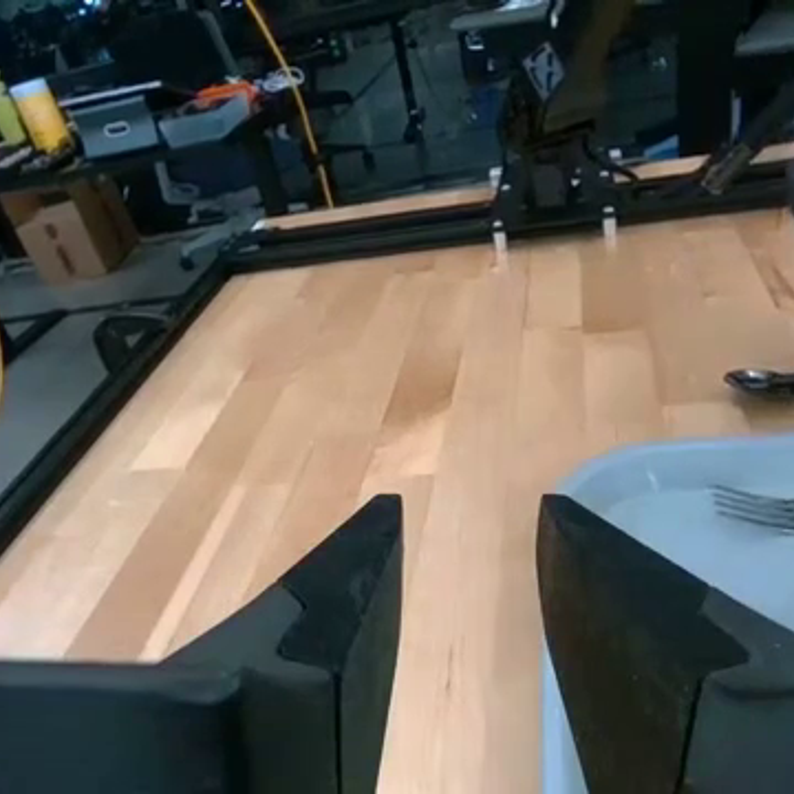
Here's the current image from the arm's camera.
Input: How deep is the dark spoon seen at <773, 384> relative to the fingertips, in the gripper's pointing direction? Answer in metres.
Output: About 0.331 m, forward only.
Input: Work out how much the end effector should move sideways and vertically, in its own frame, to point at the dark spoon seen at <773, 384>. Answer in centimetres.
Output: It's 22.3 cm right and 8.7 cm down.
